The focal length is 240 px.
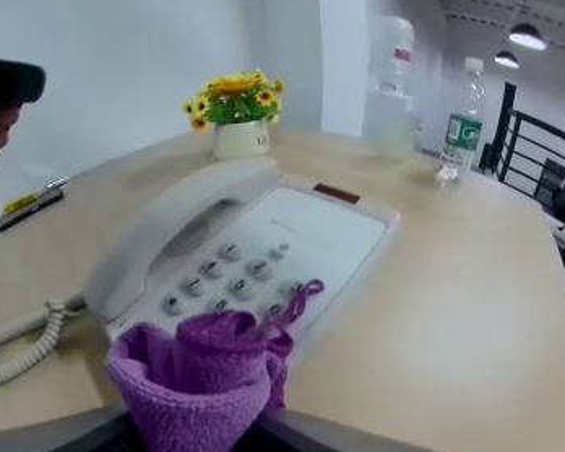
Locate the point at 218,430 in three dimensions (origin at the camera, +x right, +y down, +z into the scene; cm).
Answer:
(-1.6, 6.2, 5.7)

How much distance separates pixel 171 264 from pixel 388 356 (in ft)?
0.566

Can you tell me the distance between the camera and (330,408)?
0.126 m

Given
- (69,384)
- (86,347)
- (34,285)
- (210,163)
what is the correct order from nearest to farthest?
(69,384) → (86,347) → (34,285) → (210,163)

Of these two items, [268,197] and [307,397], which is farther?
[268,197]

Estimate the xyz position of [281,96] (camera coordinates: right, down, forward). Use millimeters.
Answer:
(20, -600, 1156)

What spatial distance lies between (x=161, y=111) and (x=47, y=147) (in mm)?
384

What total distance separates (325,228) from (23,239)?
1.565 feet

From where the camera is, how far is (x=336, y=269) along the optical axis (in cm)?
15.4

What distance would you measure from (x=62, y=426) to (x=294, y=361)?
0.110m

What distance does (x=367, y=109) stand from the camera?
4.900 feet

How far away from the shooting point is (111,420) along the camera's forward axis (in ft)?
0.166

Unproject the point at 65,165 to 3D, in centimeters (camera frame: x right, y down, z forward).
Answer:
(-58.6, -21.3, 52.8)

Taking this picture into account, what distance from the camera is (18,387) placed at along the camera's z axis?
8.7 cm

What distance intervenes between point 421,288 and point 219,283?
186 mm

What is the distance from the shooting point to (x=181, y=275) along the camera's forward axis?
16.1cm

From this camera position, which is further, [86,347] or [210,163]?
[210,163]

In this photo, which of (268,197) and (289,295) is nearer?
(289,295)

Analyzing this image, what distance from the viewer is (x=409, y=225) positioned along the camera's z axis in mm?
324

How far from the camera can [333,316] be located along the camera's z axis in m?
0.137

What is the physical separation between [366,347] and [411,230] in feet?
0.636

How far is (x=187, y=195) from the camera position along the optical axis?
177 millimetres

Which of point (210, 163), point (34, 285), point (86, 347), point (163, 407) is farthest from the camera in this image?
point (210, 163)
